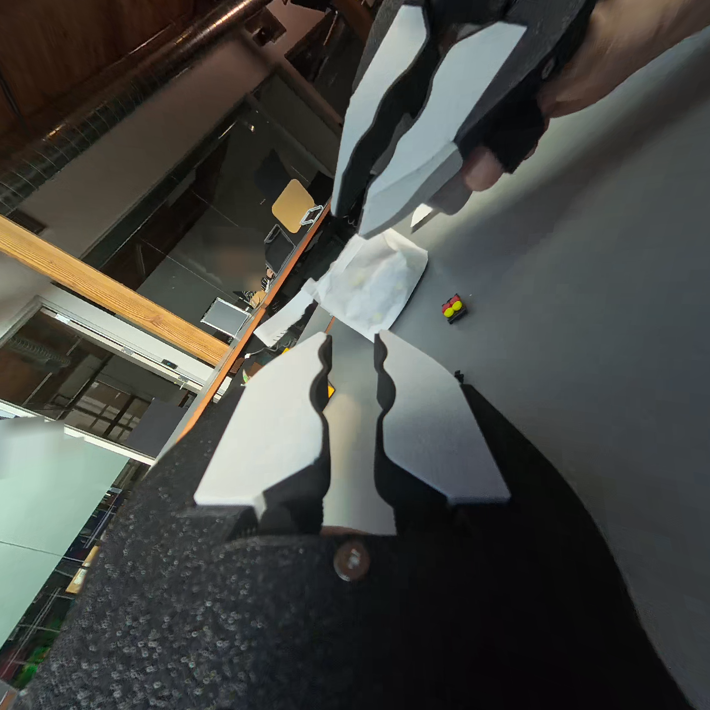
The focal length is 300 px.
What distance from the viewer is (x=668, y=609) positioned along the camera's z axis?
86mm

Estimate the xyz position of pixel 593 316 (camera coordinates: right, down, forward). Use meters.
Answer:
(0.122, -0.020, 0.153)

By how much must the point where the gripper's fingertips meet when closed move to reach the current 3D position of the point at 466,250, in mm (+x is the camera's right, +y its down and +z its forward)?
(110, -95, 150)

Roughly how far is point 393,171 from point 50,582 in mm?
4384

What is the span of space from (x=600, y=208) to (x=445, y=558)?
0.768 feet

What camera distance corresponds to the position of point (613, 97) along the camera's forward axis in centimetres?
24.1

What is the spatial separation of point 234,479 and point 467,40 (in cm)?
17.8

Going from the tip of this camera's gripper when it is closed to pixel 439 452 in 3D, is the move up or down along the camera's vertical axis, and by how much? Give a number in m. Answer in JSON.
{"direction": "down", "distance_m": 0.033}

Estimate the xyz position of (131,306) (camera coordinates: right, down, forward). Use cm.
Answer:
(-162.8, -35.1, 216.6)

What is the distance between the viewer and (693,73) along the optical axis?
189 mm

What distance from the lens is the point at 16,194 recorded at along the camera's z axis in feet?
7.473

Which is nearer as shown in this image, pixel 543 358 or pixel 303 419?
pixel 303 419

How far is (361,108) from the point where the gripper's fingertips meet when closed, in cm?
11.2

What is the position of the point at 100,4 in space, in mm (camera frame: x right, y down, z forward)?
(-2528, -3483, 2958)

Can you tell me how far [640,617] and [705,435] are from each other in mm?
61

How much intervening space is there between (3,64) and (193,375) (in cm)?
308.5

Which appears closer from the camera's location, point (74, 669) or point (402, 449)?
point (74, 669)

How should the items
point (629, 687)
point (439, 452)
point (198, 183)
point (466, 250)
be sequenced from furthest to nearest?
point (198, 183), point (466, 250), point (439, 452), point (629, 687)

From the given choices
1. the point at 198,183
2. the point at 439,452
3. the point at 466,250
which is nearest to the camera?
the point at 439,452

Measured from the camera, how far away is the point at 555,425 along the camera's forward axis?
139mm

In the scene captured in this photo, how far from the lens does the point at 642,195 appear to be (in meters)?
0.169

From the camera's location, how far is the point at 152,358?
3.322 meters

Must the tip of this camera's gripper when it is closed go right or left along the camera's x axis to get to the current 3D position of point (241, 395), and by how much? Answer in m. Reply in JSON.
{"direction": "left", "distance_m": 0.034}

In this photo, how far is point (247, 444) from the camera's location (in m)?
0.075

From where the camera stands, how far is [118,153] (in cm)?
345.5

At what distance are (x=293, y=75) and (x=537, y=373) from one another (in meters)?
6.638

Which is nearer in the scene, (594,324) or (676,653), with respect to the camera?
(676,653)
